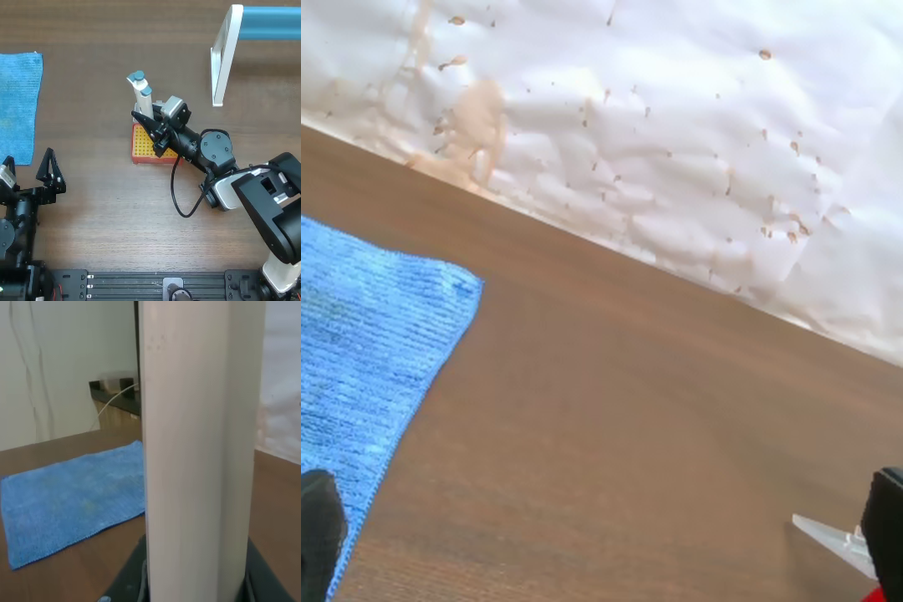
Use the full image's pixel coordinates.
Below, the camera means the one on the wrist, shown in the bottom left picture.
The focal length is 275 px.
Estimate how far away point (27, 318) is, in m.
1.318
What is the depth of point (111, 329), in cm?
153.7
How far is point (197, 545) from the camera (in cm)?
6.0
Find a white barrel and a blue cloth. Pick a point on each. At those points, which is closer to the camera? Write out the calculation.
White barrel: at (195, 452), depth ~ 5.6 cm
Blue cloth: at (68, 506), depth ~ 43.6 cm
Comparison: 5.6 < 43.6
Closer to the camera: white barrel
